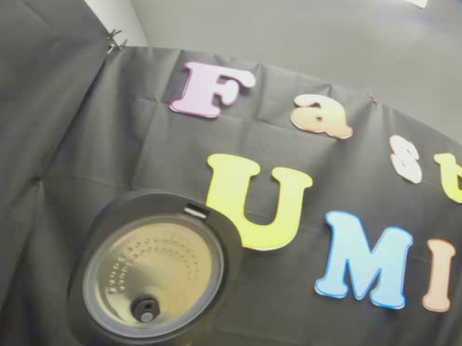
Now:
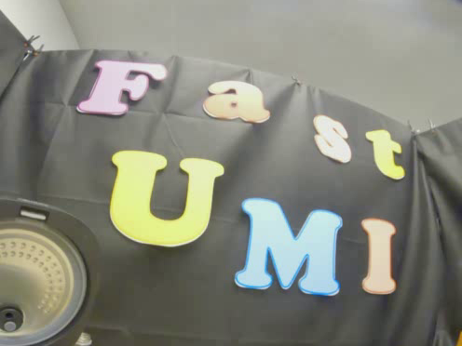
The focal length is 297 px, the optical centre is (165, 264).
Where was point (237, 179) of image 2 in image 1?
[322, 191]
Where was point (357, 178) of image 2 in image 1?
[426, 199]
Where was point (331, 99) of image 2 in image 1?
[403, 119]
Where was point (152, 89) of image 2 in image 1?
[242, 96]
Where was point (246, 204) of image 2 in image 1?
[329, 215]
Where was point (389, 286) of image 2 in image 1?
[445, 304]
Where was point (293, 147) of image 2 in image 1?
[372, 164]
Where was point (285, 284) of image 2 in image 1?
[359, 294]
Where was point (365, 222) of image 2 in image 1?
[430, 242]
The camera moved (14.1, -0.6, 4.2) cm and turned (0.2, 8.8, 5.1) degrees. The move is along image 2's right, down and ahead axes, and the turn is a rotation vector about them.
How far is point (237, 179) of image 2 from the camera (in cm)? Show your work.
Match in image 1: (322, 191)
Lens distortion: too large to triangulate
Depth ~ 93.0 cm
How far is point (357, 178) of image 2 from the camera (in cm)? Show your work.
Match in image 1: (426, 199)
Lens distortion: too large to triangulate
Depth ~ 93.6 cm
